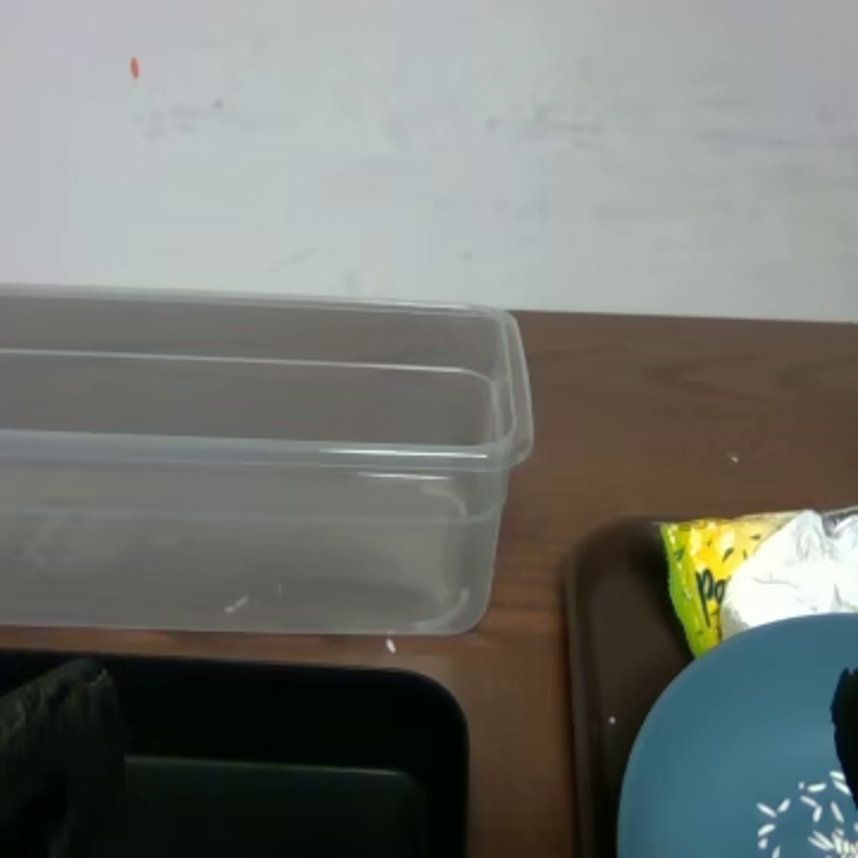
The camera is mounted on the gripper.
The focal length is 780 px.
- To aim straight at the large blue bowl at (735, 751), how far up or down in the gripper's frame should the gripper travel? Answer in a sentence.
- From the hand camera's perspective, the large blue bowl is offset from the gripper centerline by 5.4 in down.
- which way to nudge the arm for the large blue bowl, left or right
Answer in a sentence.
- Relative to the end effector, the large blue bowl falls on the right.
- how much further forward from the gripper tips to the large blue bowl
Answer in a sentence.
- Ignoring sideways offset, the large blue bowl is ahead of the fingertips along the tool axis by 4.5 in.
